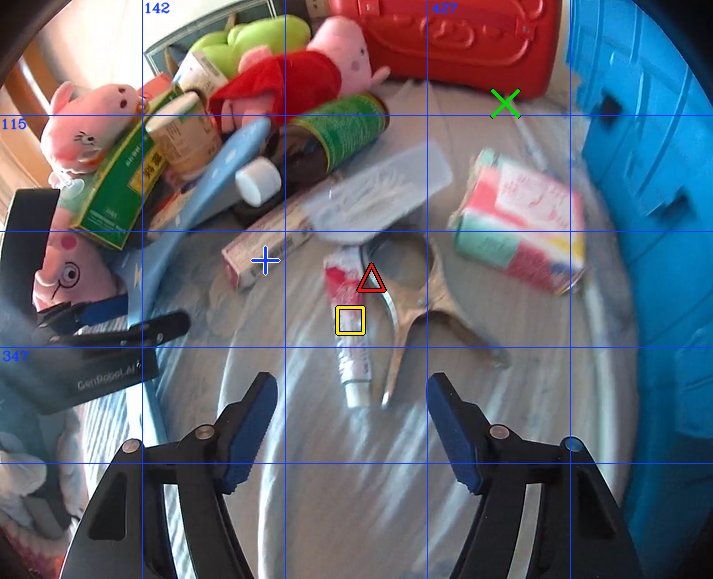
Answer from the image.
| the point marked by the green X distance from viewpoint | 0.247 m |
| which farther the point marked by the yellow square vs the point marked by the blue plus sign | The point marked by the blue plus sign |
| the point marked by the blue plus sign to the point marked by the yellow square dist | 0.070 m |
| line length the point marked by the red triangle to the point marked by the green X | 0.330 m |
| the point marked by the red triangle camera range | 0.151 m |
